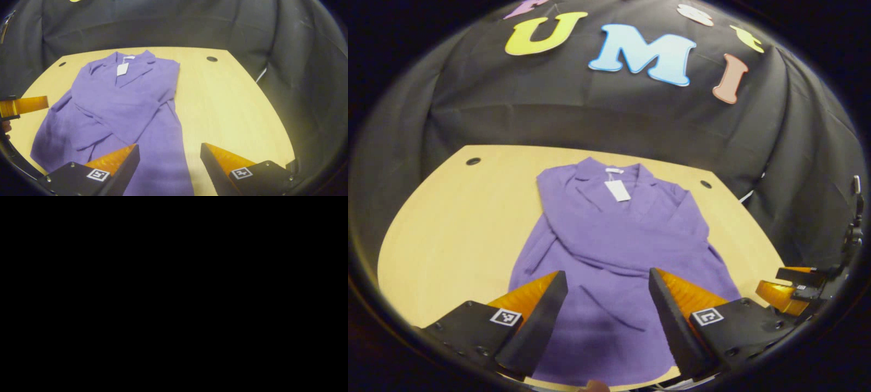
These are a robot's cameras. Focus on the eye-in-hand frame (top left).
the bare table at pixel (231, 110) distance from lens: 31.5 cm
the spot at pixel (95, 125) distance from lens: 24.2 cm
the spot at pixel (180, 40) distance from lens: 61.2 cm
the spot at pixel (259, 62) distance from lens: 60.6 cm
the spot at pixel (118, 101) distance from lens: 27.5 cm
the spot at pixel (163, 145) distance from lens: 23.4 cm
